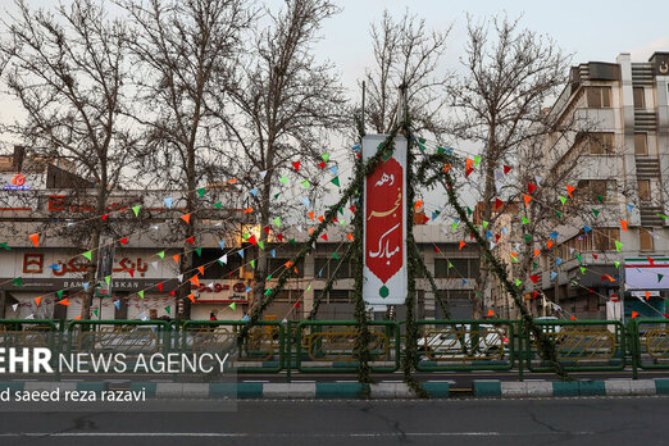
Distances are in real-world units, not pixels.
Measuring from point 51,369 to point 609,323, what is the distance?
35.5 ft

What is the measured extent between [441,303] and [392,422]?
307 inches

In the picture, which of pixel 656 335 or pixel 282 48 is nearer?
pixel 656 335

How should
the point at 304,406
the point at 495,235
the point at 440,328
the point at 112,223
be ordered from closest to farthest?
the point at 304,406, the point at 440,328, the point at 495,235, the point at 112,223

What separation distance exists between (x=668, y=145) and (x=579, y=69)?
6738mm

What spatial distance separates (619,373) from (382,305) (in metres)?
5.67

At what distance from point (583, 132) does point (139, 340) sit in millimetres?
16461

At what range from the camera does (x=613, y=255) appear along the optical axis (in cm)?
3814

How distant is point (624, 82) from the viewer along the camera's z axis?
38.3 meters

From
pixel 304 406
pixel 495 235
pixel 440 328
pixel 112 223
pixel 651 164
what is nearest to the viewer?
pixel 304 406

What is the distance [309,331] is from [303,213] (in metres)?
9.01

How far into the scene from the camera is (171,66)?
68.7 feet

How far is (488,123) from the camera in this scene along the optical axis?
23.2m

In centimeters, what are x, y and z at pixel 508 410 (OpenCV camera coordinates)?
(254, 274, 986)

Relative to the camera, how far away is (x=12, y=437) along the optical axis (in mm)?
7826

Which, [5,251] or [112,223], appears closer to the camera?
[112,223]

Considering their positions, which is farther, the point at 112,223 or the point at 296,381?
the point at 112,223

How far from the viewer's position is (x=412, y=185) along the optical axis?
1248cm

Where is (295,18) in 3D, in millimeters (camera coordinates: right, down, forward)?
(-1276, -6715, 22076)

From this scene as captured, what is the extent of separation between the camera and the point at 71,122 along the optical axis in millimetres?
21361

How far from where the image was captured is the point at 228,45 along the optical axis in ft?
70.1

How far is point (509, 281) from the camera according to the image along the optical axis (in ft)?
39.7

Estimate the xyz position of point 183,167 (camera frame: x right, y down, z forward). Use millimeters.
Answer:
(-4634, -1733, 21175)
